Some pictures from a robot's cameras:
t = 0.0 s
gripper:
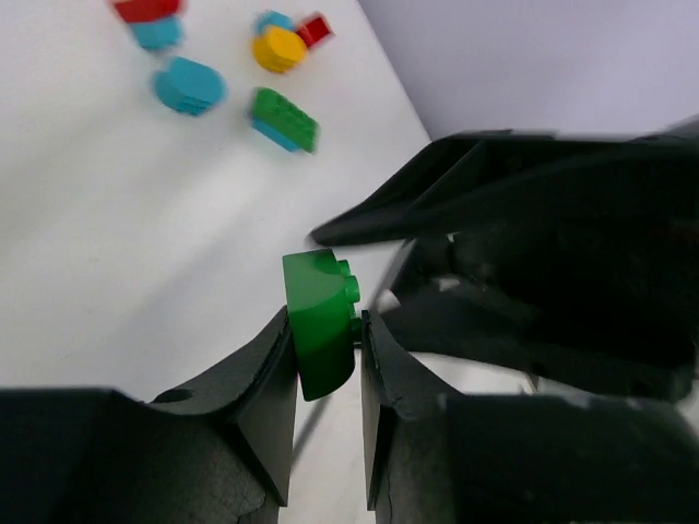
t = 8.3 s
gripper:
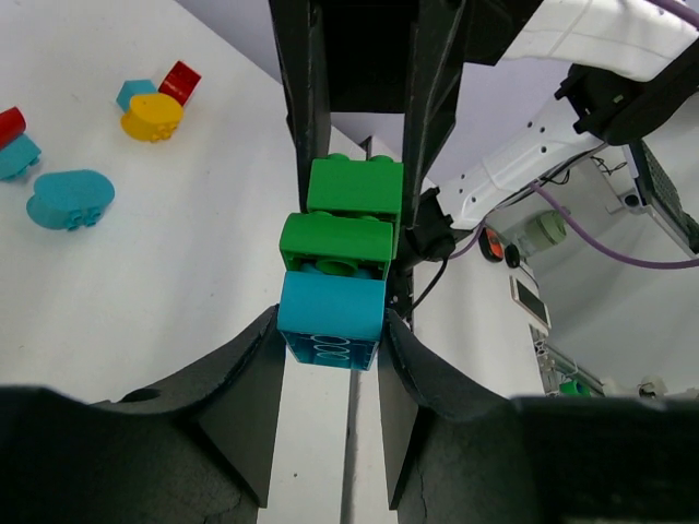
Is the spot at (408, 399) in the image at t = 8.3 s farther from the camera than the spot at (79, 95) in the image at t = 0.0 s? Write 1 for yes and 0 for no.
0
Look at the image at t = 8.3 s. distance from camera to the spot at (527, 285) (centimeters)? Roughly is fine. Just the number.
105
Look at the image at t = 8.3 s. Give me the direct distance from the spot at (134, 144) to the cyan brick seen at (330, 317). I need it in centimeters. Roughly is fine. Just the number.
43
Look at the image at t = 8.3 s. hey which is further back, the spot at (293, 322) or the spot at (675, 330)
spot at (675, 330)
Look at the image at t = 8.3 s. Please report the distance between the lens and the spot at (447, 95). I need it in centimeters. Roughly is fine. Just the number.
17
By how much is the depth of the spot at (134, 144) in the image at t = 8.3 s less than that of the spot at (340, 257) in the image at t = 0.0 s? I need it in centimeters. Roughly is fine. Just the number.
11
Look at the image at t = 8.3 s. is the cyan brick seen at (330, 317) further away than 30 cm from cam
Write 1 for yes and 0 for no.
0
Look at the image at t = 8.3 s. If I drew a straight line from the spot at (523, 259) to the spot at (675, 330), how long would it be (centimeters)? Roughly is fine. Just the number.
58
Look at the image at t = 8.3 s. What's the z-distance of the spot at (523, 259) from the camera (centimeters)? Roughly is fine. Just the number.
115
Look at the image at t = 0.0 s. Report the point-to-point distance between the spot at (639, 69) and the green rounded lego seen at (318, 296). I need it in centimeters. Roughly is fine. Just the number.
76
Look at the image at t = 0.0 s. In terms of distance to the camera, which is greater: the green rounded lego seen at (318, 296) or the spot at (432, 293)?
spot at (432, 293)
